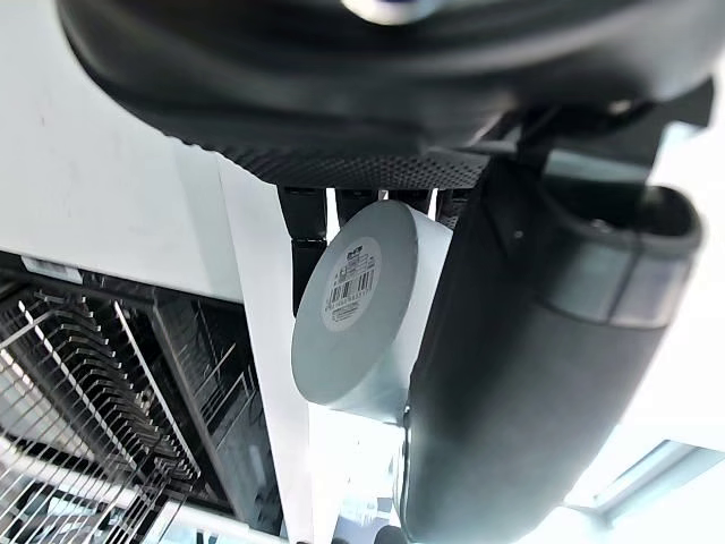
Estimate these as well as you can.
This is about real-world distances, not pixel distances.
- How far would I have to move to get from the spot at pixel column 199, row 406 to the spot at pixel column 691, row 239 in a straight line? Reply in plain English.
- The actual distance between the spot at pixel column 199, row 406 and the spot at pixel column 691, row 239 is close to 44.8cm.
- Work out how far the spot at pixel column 392, row 355 is from the camera's viewpoint. Reply in plain English.
- In this image, the depth of the spot at pixel column 392, row 355 is roughly 8.1cm.
- Please estimate how far the spot at pixel column 156, row 260 lies from the spot at pixel column 468, row 57. Reply in plain English.
- The actual distance between the spot at pixel column 156, row 260 and the spot at pixel column 468, row 57 is close to 27.8cm.
